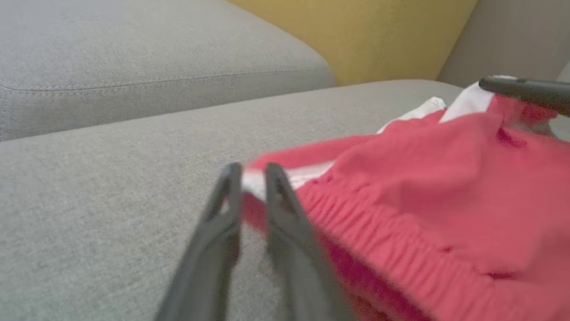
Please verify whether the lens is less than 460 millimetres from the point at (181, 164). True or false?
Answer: true
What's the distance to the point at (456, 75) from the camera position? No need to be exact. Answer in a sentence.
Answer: Looking through the camera, the point at (456, 75) is about 82 centimetres away.
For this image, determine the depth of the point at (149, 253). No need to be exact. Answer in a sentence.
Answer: From where the picture was taken, the point at (149, 253) is about 13 centimetres away.
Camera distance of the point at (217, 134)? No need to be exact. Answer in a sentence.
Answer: The point at (217, 134) is at a depth of 23 centimetres.
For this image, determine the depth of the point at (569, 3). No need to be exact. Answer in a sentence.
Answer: The point at (569, 3) lies at roughly 65 centimetres from the camera.
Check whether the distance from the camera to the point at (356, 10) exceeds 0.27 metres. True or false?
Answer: true
